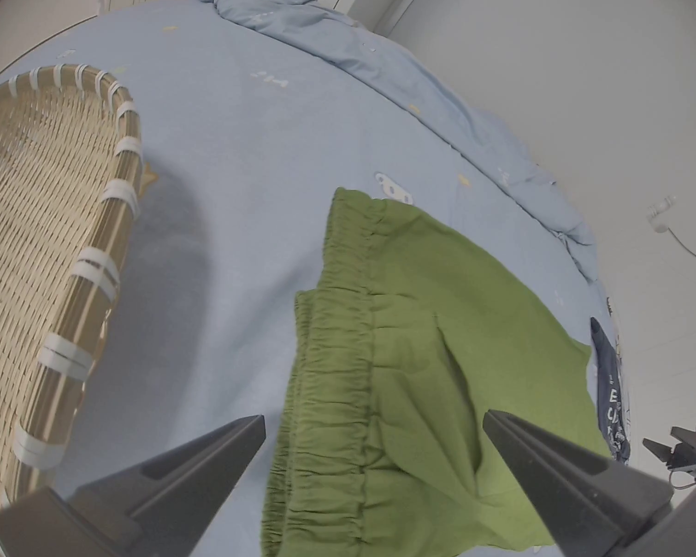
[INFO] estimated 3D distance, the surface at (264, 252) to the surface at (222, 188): 6 cm.
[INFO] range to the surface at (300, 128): 23 cm.
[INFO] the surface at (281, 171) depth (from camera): 19 cm.
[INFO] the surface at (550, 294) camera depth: 35 cm.
